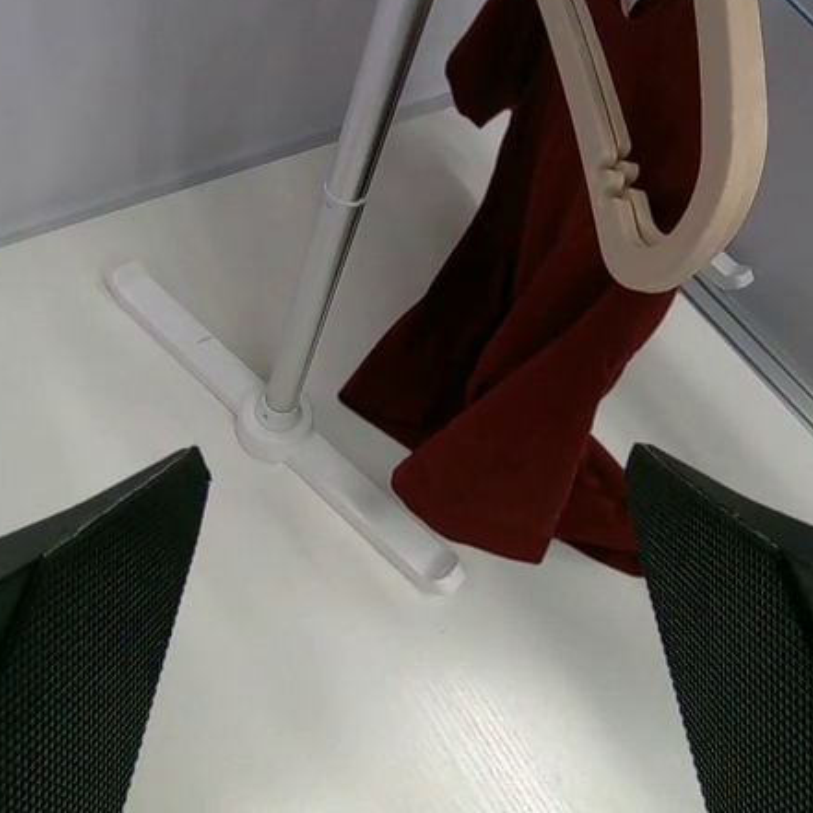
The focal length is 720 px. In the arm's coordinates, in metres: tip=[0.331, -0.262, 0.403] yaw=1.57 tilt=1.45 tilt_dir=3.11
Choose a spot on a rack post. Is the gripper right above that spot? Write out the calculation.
Rack post: pixel (360, 150)
Going straight down, the gripper lands at: (284, 716)
Gap right in the image ≈ -0.002 m
Gap up in the image ≈ 0.218 m
Image right, in the arm's axes = (cos(yaw), sin(yaw)) = (cos(1.57), sin(1.57)) = (0.001, 1.000)
Image up, in the arm's axes = (-sin(yaw), cos(yaw)) = (-1.000, 0.001)
Move = gap right × image right + gap up × image up = -0.002 × (0.001, 1.000) + 0.218 × (-1.000, 0.001) = (-0.218, -0.002) m
New position = tip + move = (0.331, -0.262) + (-0.218, -0.002) = (0.113, -0.264) m
Distance to move = √((-0.218)² + (-0.002)²) = 0.218 m
Lined up (within 0.02 m)? 0.218 ≥ 0.02, so no
